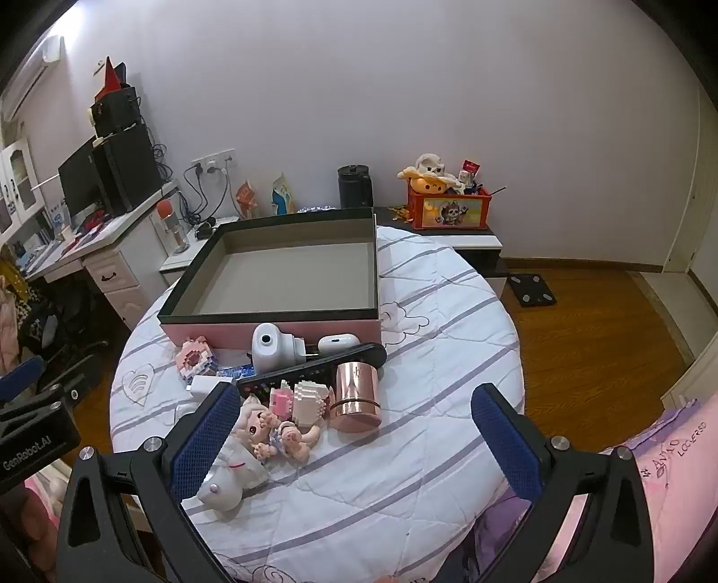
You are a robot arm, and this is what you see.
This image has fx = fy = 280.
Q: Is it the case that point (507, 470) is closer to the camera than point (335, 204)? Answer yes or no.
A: yes
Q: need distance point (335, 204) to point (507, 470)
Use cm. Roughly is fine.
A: roughly 132 cm
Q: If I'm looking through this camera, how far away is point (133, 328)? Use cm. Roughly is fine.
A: roughly 108 cm
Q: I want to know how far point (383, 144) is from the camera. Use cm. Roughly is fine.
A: roughly 106 cm
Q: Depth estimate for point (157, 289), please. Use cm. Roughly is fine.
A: roughly 103 cm
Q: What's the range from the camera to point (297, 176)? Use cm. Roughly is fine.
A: roughly 116 cm
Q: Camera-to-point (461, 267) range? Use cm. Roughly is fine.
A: roughly 39 cm
